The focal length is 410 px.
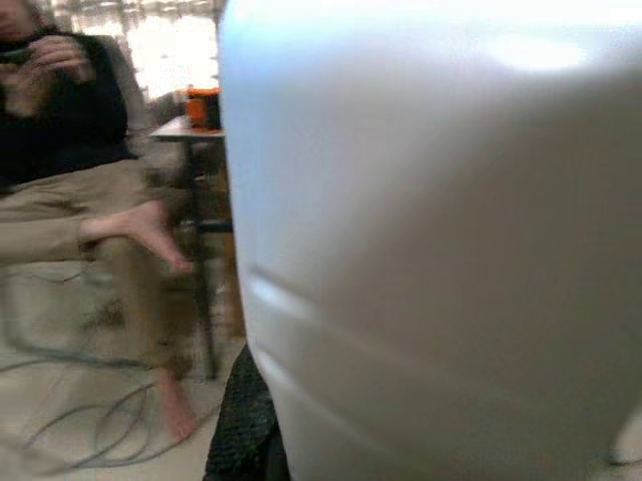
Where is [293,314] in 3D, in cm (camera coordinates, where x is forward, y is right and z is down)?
(6.3, -0.4, 1.2)

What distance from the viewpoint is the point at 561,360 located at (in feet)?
0.18

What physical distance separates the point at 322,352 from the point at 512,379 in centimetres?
2.8

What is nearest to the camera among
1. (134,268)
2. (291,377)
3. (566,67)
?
(566,67)

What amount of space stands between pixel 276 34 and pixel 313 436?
73 mm

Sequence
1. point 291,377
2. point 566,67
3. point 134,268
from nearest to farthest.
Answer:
point 566,67 < point 291,377 < point 134,268

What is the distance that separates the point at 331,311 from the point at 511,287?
0.03 metres

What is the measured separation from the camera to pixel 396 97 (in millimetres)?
52

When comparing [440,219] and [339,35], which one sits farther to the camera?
[339,35]

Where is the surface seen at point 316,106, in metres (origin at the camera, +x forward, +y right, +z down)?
(0.078, 0.000, -0.025)

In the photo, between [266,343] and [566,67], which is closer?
[566,67]

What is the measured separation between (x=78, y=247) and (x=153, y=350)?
0.968 ft

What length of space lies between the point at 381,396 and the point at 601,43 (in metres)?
0.05

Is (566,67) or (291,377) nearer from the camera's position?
(566,67)

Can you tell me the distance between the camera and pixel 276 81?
0.257ft

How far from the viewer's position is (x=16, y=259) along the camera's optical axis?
0.85 meters

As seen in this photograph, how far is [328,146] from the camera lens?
7.8 cm

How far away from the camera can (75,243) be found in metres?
0.87

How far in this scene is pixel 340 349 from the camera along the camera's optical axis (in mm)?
61

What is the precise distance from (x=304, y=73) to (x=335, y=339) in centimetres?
4.9

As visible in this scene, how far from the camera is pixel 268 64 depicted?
2.94 inches

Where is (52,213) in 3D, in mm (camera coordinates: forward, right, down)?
(1016, -671, -56)

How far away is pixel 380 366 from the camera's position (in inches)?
2.37
